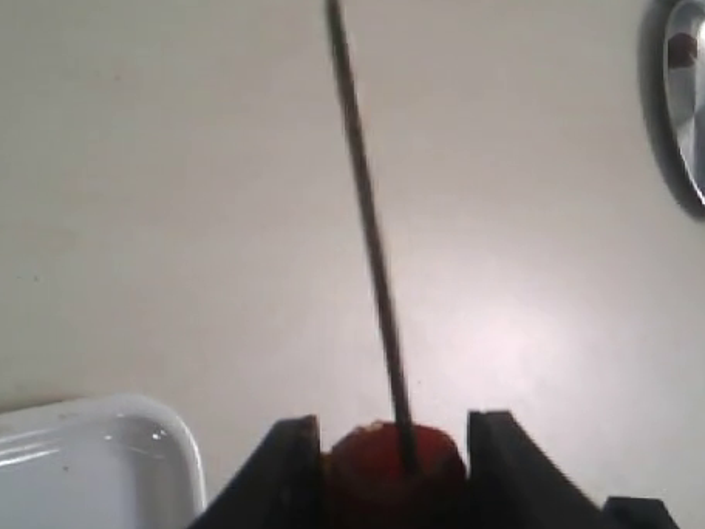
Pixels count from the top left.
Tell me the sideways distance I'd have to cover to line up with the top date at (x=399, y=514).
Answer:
0.1cm right
